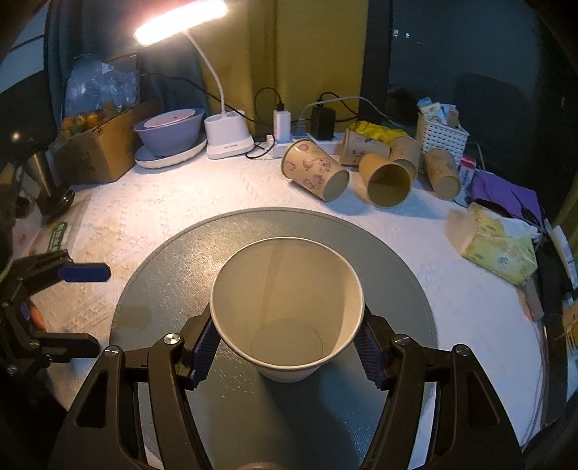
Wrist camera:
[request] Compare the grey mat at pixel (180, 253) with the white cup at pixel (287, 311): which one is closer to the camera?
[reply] white cup
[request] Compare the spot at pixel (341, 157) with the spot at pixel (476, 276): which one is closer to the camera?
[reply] spot at pixel (476, 276)
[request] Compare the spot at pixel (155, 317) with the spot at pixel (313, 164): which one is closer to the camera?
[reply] spot at pixel (155, 317)
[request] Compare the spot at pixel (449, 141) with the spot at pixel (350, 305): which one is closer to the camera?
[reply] spot at pixel (350, 305)
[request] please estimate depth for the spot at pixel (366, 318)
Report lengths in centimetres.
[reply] 9.1
